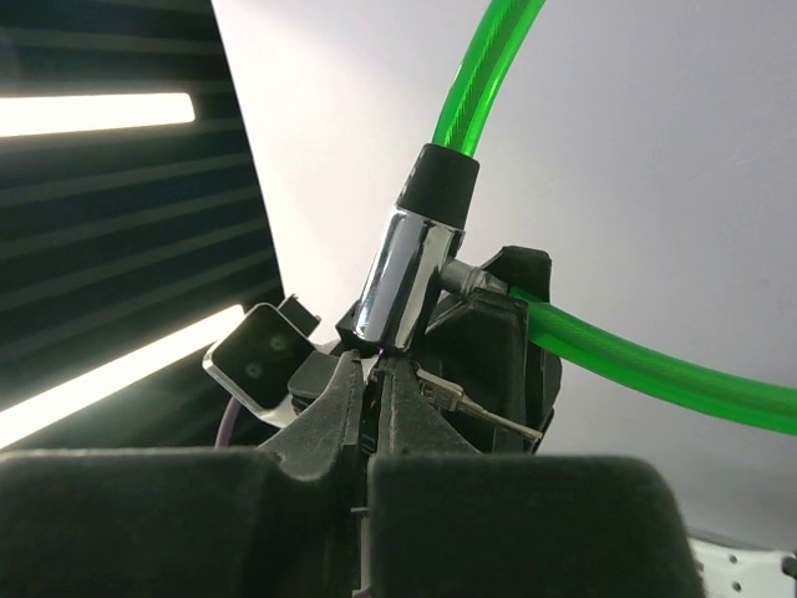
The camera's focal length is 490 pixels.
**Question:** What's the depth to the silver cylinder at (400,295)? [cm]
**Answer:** roughly 13.7 cm

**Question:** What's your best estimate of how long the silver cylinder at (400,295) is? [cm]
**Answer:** roughly 3.8 cm

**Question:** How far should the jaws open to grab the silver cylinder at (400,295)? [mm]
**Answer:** roughly 21 mm

